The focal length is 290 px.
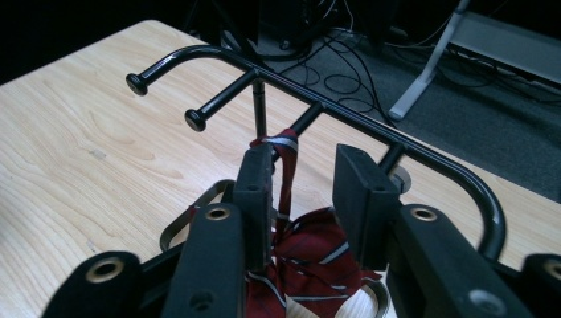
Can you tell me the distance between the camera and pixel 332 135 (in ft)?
1.299

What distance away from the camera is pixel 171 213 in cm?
31.3

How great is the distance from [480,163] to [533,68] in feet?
1.516

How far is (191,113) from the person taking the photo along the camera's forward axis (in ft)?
0.459

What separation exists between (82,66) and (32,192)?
245 millimetres

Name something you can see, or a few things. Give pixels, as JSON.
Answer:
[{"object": "striped tie", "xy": [310, 257]}]

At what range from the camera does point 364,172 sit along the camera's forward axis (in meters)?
0.086

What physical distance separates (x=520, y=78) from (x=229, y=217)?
2060mm

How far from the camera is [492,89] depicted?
5.032ft

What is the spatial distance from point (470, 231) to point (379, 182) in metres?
0.306

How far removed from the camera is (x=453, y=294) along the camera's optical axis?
49mm

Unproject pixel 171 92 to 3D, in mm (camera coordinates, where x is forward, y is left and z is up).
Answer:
(440, 167, 102)

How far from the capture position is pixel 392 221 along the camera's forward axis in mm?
77

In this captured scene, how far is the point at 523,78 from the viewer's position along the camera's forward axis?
5.129ft

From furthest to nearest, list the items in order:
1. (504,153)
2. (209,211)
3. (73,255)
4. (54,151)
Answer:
(504,153) > (54,151) > (73,255) > (209,211)

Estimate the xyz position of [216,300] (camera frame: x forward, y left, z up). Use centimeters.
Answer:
(4.8, 1.1, -2.4)

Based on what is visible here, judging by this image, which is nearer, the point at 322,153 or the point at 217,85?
the point at 322,153

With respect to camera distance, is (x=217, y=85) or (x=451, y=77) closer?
(x=217, y=85)
